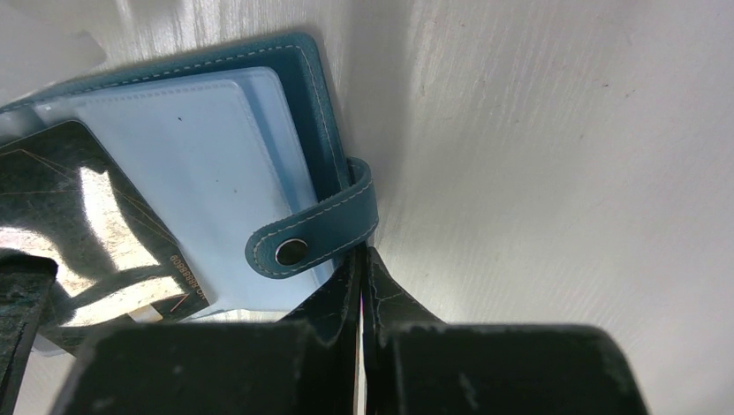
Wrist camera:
Is the surface at (x=428, y=16) nearer the camera than the surface at (x=429, y=194) is? True or false?
True.
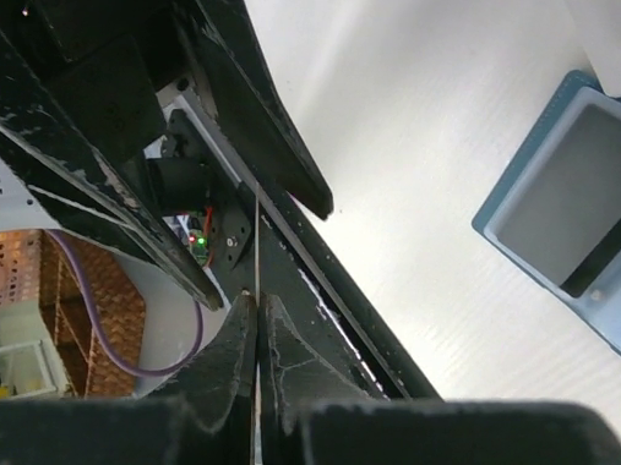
Is the surface at (x=617, y=360) nearer the camera than the surface at (x=245, y=312) is? True or false?
False.
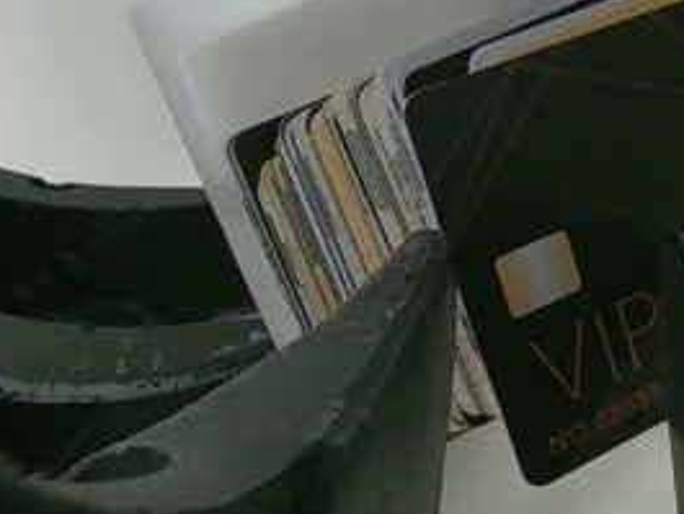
Is the surface at (x=1, y=386) nearer the camera than the surface at (x=659, y=6) is? True or false?
False.
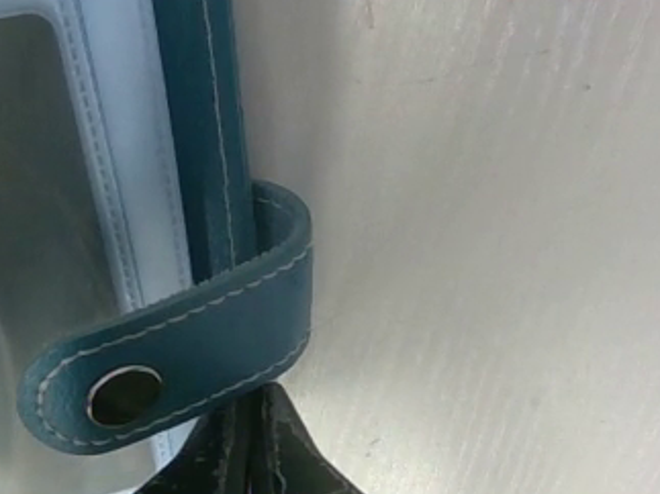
Is the surface at (x=542, y=141) nearer the camera than the surface at (x=587, y=315) is? True or false?
True.
